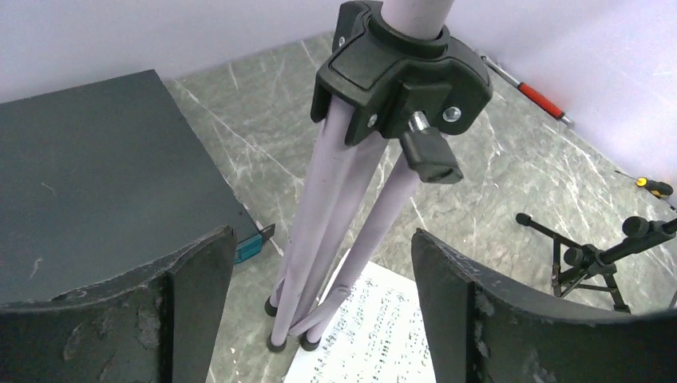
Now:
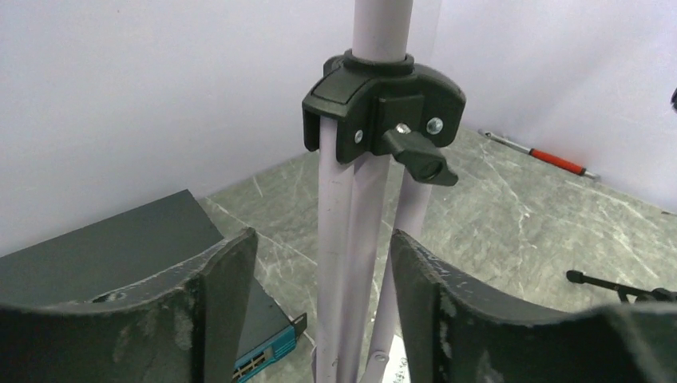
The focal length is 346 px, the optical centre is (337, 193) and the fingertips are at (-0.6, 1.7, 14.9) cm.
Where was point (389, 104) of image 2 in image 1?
[414, 92]
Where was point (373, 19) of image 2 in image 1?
out of view
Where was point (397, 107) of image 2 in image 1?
[420, 95]
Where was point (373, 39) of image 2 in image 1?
[411, 7]
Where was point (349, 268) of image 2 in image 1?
[328, 224]
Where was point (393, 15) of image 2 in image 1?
out of view
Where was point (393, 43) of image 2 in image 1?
[432, 15]
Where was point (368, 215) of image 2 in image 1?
[357, 180]
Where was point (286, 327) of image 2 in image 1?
[254, 235]
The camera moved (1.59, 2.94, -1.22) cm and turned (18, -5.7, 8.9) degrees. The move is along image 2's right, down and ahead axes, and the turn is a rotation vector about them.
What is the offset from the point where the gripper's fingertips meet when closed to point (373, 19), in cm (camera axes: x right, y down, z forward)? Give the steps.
Same point in image 1: out of view, so can't triangulate
Depth ≈ 13.1 cm
Right of the camera = (x - centre x) · depth / focal length = (373 - 337) · 13.1 / 346 = 1.4 cm
Down from the camera = (y - centre y) · depth / focal length = (19 - 193) · 13.1 / 346 = -6.6 cm
Offset = (right, down, depth) - fingertips = (1.4, -6.6, 13.1) - (-0.6, 1.7, 14.9) = (2.0, -8.3, -1.8) cm
Would the fingertips close on that exact spot? no
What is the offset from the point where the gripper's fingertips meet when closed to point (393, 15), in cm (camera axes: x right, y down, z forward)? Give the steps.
Same point in image 1: out of view, so can't triangulate
Depth ≈ 13.1 cm
Right of the camera = (x - centre x) · depth / focal length = (393 - 337) · 13.1 / 346 = 2.1 cm
Down from the camera = (y - centre y) · depth / focal length = (15 - 193) · 13.1 / 346 = -6.7 cm
Offset = (right, down, depth) - fingertips = (2.1, -6.7, 13.1) - (-0.6, 1.7, 14.9) = (2.7, -8.4, -1.8) cm
Would the fingertips close on that exact spot? no
